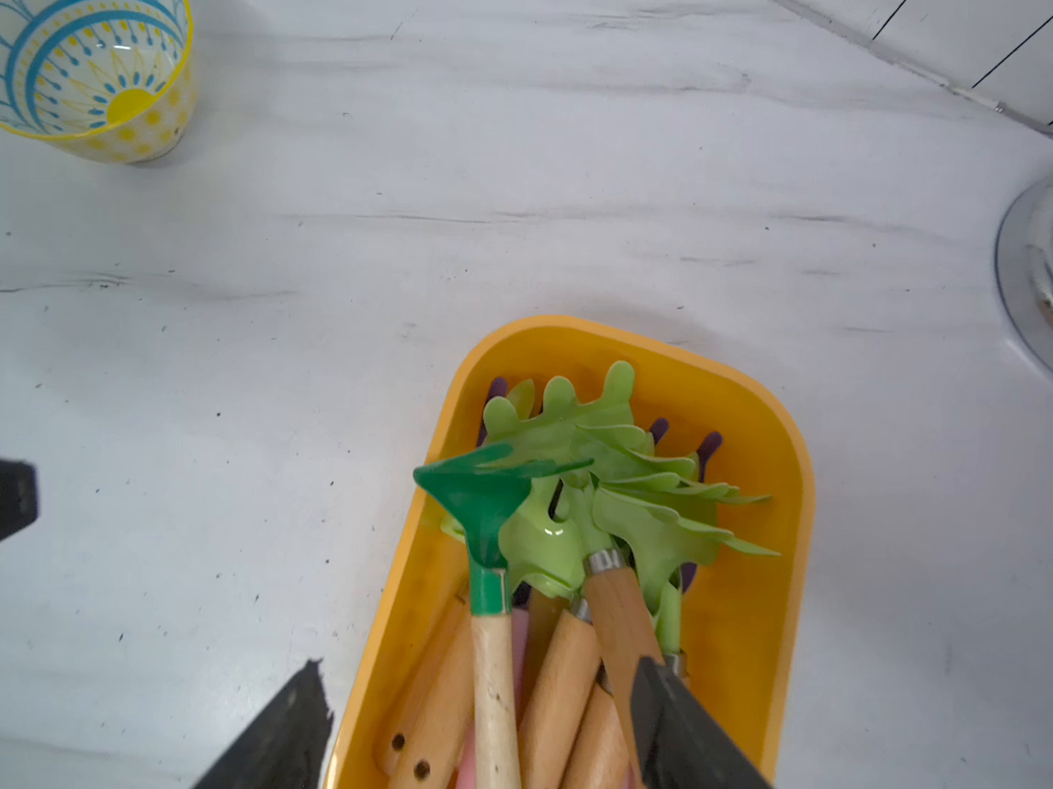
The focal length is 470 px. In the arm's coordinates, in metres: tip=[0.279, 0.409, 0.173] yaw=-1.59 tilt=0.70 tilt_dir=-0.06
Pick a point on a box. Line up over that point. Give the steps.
Box: at (793, 526)
Spot straight below the gripper: (481, 621)
Gap right in the image ≈ 0.124 m
Gap up in the image ≈ 0.034 m
Image right, in the arm's axes = (cos(yaw), sin(yaw)) = (cos(-1.59), sin(-1.59)) = (-0.019, -1.000)
Image up, in the arm's axes = (-sin(yaw), cos(yaw)) = (1.000, -0.019)
Move = gap right × image right + gap up × image up = 0.124 × (-0.019, -1.000) + 0.034 × (1.000, -0.019) = (0.032, -0.125) m
Target = tip + move = (0.279, 0.409) + (0.032, -0.125) = (0.311, 0.284) m
Length of the move = √(0.032² + (-0.125)²) = 0.129 m
Already lined up (within 0.02 m)? 0.129 ≥ 0.02, so no
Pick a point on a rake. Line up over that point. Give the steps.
Rake: at (494, 702)
Spot straight below the gripper: (481, 621)
Gap right in the image ≈ 0.006 m
Gap up in the image ≈ -0.027 m
Image right, in the arm's axes = (cos(yaw), sin(yaw)) = (cos(-1.59), sin(-1.59)) = (-0.019, -1.000)
Image up, in the arm's axes = (-sin(yaw), cos(yaw)) = (1.000, -0.019)
Move = gap right × image right + gap up × image up = 0.006 × (-0.019, -1.000) + (-0.027) × (1.000, -0.019) = (-0.027, -0.005) m
Target = tip + move = (0.279, 0.409) + (-0.027, -0.005) = (0.252, 0.404) m
Length of the move = √((-0.027)² + (-0.005)²) = 0.027 m
Already lined up (within 0.02 m)? 0.027 ≥ 0.02, so no
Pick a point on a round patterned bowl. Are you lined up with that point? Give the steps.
Round patterned bowl: at (80, 72)
Spot straight below the gripper: (481, 621)
Gap right in the image ≈ -0.266 m
Gap up in the image ≈ 0.307 m
Image right, in the arm's axes = (cos(yaw), sin(yaw)) = (cos(-1.59), sin(-1.59)) = (-0.019, -1.000)
Image up, in the arm's axes = (-sin(yaw), cos(yaw)) = (1.000, -0.019)
Move = gap right × image right + gap up × image up = -0.266 × (-0.019, -1.000) + 0.307 × (1.000, -0.019) = (0.312, 0.260) m
Target = tip + move = (0.279, 0.409) + (0.312, 0.260) = (0.591, 0.669) m
Length of the move = √(0.312² + 0.260²) = 0.406 m
Lined up (within 0.02 m)? 0.406 ≥ 0.02, so no
